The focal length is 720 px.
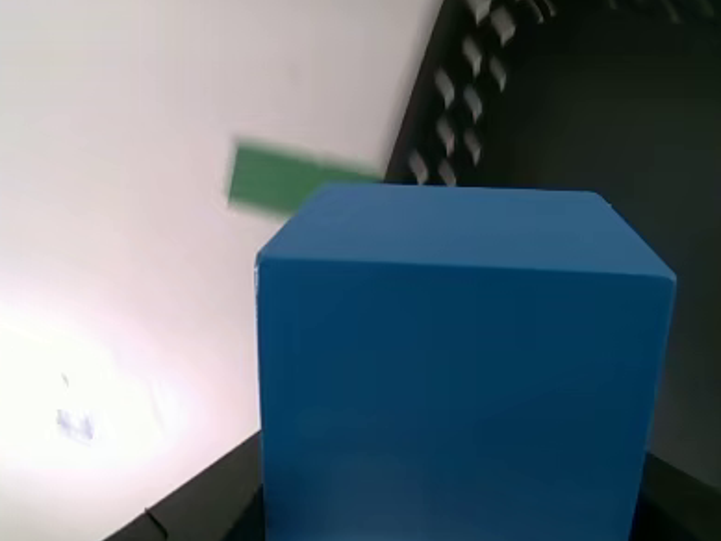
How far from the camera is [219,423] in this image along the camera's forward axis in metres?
0.30

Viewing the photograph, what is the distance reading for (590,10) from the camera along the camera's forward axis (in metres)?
0.23

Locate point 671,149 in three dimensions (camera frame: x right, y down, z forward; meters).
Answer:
(0.095, -0.037, 0.219)

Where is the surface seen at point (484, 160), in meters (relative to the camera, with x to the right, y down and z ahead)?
(0.042, -0.037, 0.245)

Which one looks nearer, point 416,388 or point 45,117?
point 416,388

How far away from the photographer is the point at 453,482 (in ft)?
0.25

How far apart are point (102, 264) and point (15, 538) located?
0.16m

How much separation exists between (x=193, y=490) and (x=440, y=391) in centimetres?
3.0

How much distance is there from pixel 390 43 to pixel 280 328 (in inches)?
8.27

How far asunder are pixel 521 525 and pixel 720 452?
0.548ft

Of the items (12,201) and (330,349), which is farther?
(12,201)

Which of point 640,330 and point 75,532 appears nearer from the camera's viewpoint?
point 640,330

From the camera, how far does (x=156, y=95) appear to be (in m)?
0.31

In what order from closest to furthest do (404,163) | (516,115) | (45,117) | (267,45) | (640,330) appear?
(640,330) < (404,163) < (516,115) < (267,45) < (45,117)

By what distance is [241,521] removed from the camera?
0.235 feet

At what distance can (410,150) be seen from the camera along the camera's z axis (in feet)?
0.66

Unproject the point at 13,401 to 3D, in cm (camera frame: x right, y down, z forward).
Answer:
(-17.4, 6.6, 35.7)

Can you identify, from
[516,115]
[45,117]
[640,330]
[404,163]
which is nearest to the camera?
[640,330]

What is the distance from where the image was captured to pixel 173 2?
307 millimetres

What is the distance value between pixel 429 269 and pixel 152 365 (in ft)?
0.88

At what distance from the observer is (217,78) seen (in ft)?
0.97

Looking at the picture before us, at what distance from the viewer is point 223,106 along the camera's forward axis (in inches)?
11.66

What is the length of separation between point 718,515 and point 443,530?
0.094 feet
